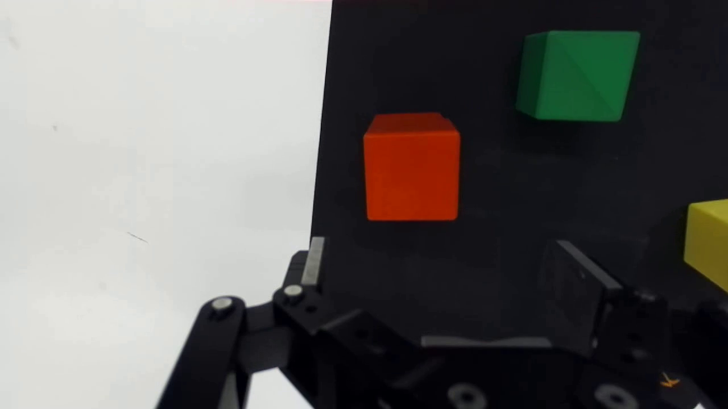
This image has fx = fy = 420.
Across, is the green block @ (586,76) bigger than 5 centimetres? Yes
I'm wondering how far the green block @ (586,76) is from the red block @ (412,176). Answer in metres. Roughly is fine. Approximately 0.12 metres
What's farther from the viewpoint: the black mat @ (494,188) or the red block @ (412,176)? The black mat
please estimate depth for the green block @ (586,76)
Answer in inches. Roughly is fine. Approximately 9 inches
